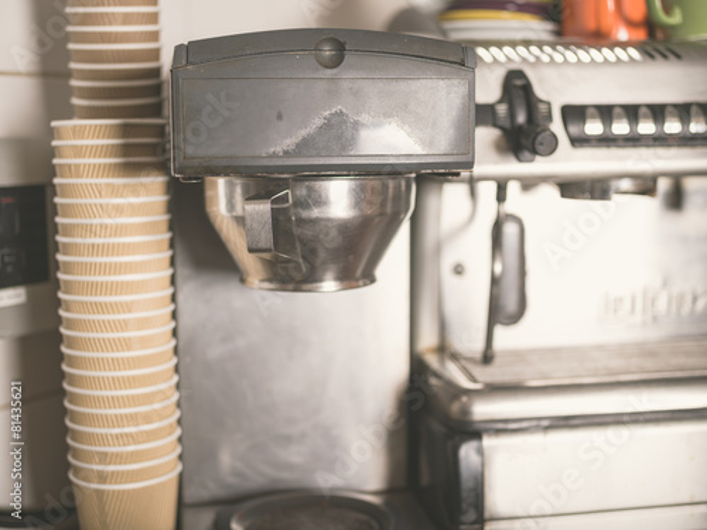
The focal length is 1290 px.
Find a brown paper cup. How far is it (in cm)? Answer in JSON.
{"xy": [113, 226], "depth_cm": 97.5}
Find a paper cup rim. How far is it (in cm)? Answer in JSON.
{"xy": [123, 410], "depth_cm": 99.0}
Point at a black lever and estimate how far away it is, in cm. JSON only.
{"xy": [521, 119], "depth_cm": 98.5}
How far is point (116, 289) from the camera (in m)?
0.980
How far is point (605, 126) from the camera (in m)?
0.994
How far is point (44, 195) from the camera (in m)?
1.079
